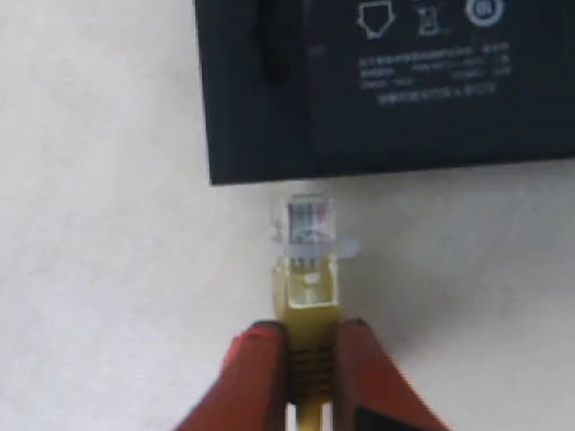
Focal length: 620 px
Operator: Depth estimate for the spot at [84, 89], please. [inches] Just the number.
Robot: 5.4
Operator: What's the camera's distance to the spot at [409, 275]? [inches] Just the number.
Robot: 5.1
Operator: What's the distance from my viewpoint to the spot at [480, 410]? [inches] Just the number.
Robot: 5.1
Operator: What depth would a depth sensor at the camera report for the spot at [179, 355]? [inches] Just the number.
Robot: 5.4
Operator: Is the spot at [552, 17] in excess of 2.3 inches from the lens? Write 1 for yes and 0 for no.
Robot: 1
